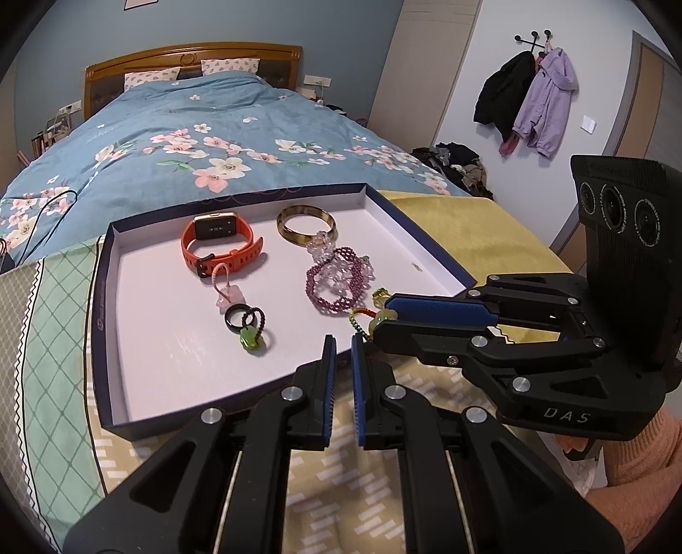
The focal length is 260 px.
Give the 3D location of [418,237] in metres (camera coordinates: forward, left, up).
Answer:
(0.274, -0.080, 0.041)

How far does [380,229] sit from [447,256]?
0.09 meters

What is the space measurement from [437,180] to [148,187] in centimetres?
79.0

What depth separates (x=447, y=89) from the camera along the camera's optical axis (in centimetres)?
153.1

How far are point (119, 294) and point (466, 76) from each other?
2.19 metres

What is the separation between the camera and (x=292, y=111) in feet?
3.69

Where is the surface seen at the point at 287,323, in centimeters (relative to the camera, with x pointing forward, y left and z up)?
(18.4, 4.0, -3.5)

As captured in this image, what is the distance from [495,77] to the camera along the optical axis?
3.597 ft

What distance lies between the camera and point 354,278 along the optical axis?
0.729 feet

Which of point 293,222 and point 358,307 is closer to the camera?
point 358,307

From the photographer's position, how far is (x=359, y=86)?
2075 mm

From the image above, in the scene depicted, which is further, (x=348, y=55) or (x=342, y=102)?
(x=342, y=102)

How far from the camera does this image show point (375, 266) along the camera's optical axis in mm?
253

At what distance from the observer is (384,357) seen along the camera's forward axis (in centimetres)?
18.3

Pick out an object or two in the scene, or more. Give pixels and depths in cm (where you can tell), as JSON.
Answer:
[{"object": "brown bangle", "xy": [305, 224]}, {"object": "blue floral quilt", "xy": [204, 141]}, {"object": "orange watch", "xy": [219, 245], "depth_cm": 22.2}, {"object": "tray", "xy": [102, 298]}]

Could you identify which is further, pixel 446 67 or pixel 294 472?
pixel 446 67

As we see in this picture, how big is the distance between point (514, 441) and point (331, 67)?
261.6 centimetres

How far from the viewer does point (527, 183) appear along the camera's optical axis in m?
1.26
